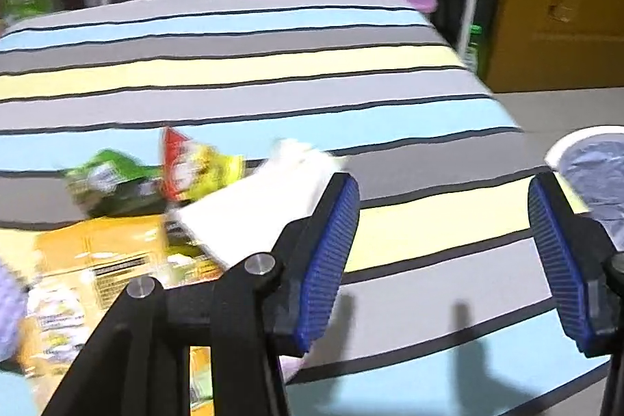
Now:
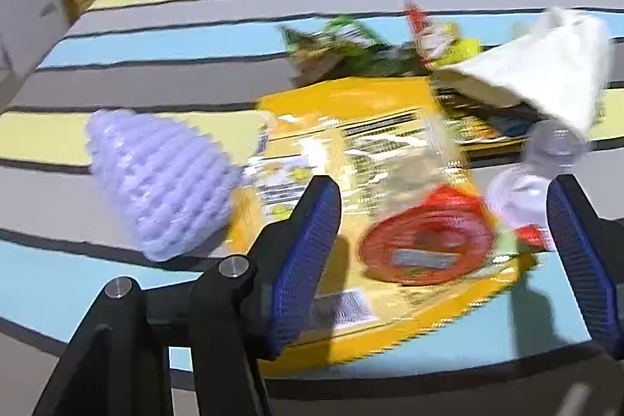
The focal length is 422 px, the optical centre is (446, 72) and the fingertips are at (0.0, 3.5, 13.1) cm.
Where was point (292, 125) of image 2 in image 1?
[58, 264]
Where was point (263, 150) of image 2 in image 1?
[39, 284]
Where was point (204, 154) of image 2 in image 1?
[3, 284]
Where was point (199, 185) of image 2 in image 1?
[0, 310]
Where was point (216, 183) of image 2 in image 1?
[12, 310]
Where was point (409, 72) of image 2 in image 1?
[156, 207]
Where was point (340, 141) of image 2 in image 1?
[92, 280]
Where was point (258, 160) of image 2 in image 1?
[36, 292]
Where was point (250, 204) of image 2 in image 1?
[31, 332]
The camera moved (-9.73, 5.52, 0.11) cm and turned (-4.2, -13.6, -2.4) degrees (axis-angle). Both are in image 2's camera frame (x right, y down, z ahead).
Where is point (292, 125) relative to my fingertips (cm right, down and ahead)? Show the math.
In image 1: (58, 264)
Lens distortion: too large to triangulate
Estimated depth ≈ 17.4 cm
Right of the camera ≈ -6.7 cm
Down from the camera ≈ 2.3 cm
From the fingertips = (right, down, depth) − fingertips = (-6.7, 2.3, 17.4) − (0.0, 3.5, 13.1) = (-6.7, -1.2, 4.3) cm
Is that point where the fingertips would close? no
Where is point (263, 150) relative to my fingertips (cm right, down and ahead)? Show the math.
In image 1: (39, 284)
Lens distortion: too large to triangulate
Estimated depth ≈ 16.3 cm
Right of the camera ≈ -7.7 cm
Down from the camera ≈ 3.3 cm
From the fingertips = (right, down, depth) − fingertips = (-7.7, 3.3, 16.3) − (0.0, 3.5, 13.1) = (-7.7, -0.2, 3.2) cm
Is that point where the fingertips would close? no
